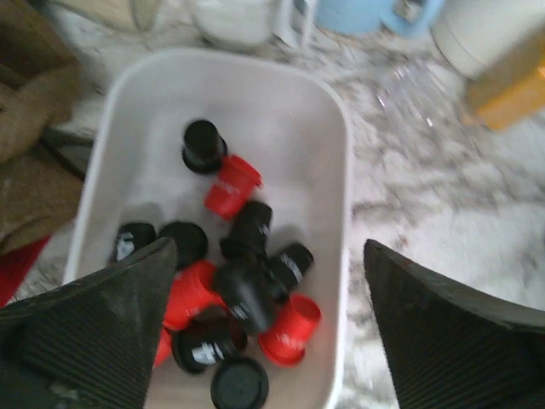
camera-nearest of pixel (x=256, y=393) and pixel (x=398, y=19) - pixel (x=256, y=393)
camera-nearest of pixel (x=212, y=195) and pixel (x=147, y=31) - pixel (x=212, y=195)
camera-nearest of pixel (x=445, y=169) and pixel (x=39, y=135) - pixel (x=39, y=135)
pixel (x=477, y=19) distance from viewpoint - 28.9 cm
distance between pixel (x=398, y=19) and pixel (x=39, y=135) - 29.8 cm
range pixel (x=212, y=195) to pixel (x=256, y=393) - 13.4 cm
